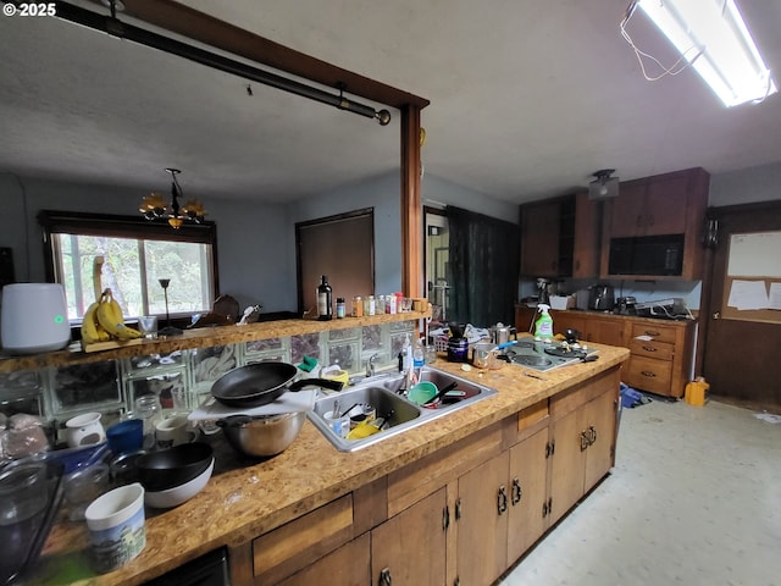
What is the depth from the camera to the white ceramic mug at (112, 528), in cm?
55.9
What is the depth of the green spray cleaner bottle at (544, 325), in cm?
208.5
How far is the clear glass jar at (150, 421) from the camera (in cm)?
100.9
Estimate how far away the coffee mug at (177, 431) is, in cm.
92.5
